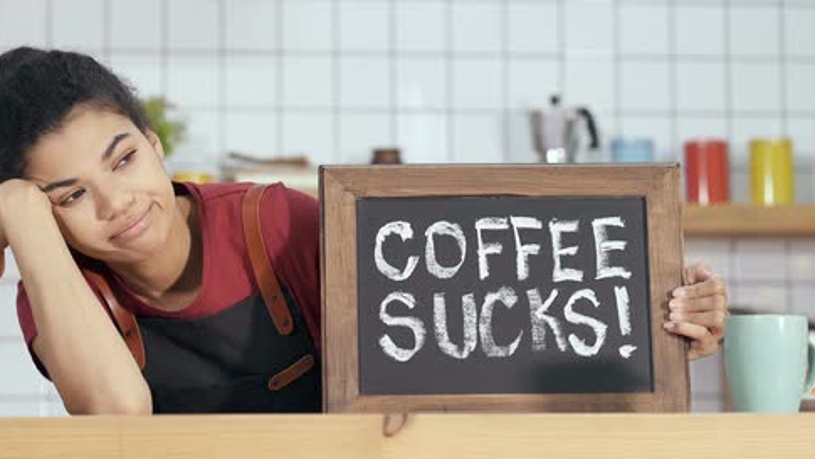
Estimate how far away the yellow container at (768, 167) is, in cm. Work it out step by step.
Endpoints: (769, 137), (771, 205)
Physical size: about 17.8 cm
Apparent size = sqrt((771 - 769)^2 + (205 - 137)^2) = 68 px
Focal length: about 1440 px
Distance from the camera = focal length * physical size / apparent size = 1440 * 17.8 / 68 = 376.9 cm
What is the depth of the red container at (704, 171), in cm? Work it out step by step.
Endpoints: (706, 139), (706, 204)
Physical size: about 17.2 cm
Apparent size = 204 - 139 = 65 px
Distance from the camera = focal length * physical size / apparent size = 1440 * 17.2 / 65 = 381.0 cm
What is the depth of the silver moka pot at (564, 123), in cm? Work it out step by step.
Endpoints: (530, 129), (598, 129)
Physical size: about 17.8 cm
Apparent size = 598 - 530 = 68 px
Distance from the camera = focal length * physical size / apparent size = 1440 * 17.8 / 68 = 376.9 cm
